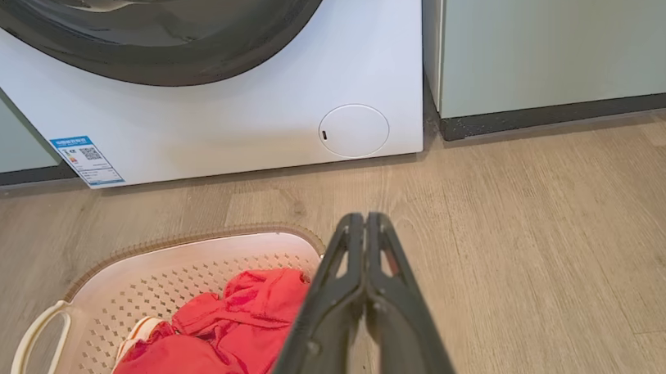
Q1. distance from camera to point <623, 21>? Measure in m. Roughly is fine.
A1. roughly 0.52 meters

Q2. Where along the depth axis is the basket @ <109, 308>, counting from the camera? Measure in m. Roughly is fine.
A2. roughly 0.48 meters

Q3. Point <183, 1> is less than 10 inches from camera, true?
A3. no

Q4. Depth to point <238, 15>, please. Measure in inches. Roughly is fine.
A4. roughly 18 inches

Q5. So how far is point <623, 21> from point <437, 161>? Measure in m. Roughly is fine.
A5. roughly 0.34 meters

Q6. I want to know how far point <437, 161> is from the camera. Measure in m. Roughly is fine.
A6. roughly 0.70 meters

